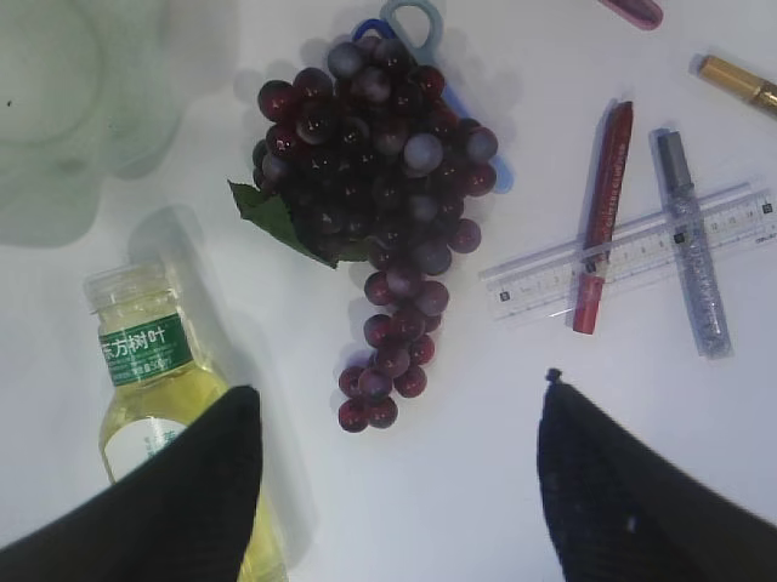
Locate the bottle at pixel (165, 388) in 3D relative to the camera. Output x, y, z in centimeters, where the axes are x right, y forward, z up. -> (-11.3, 30.4, -6.0)
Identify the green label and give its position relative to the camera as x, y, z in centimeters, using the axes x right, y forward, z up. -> (-12.1, 30.7, -4.0)
